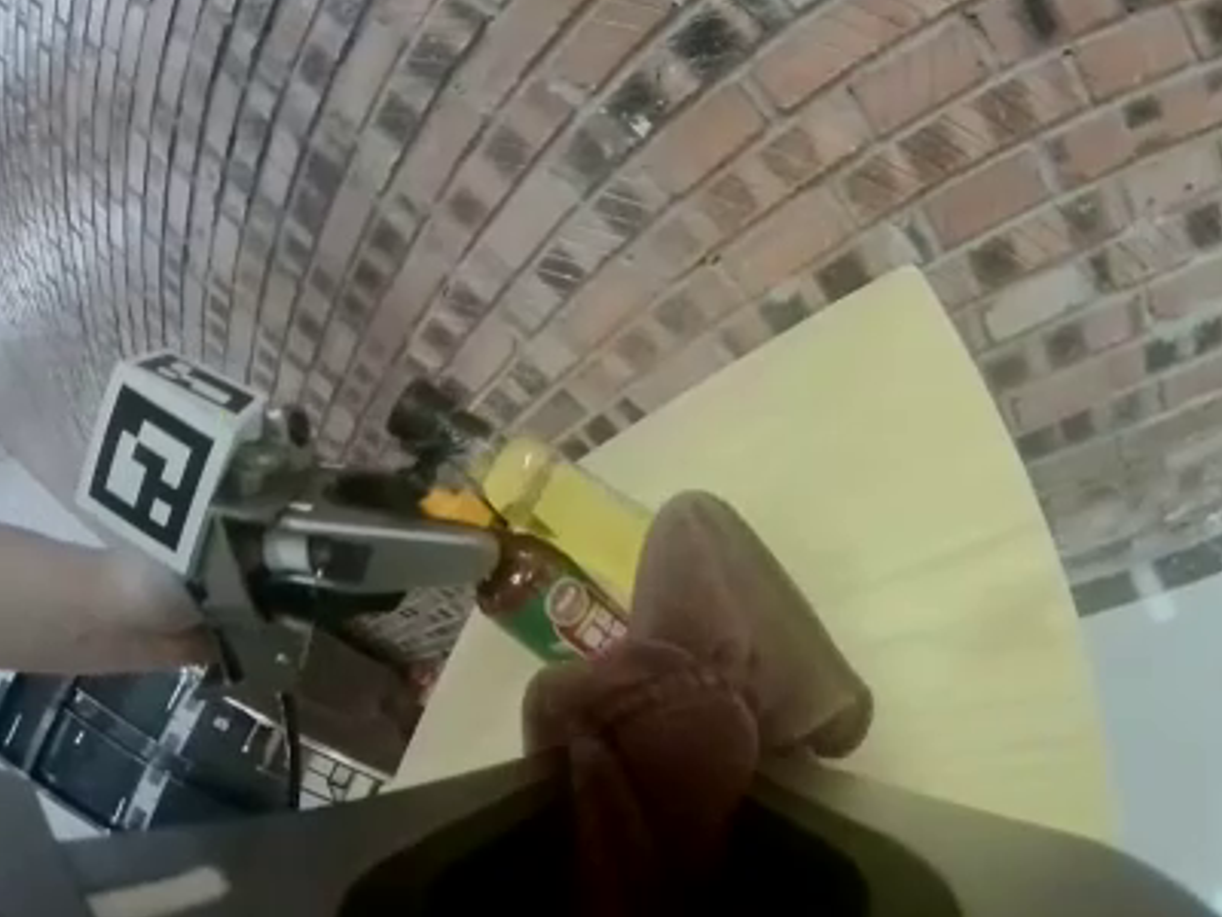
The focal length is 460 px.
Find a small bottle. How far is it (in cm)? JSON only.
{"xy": [533, 594], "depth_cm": 20.6}
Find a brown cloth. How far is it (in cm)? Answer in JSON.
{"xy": [636, 768], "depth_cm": 8.2}
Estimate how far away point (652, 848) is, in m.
0.07
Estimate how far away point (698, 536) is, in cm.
10.8
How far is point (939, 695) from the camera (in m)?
0.16
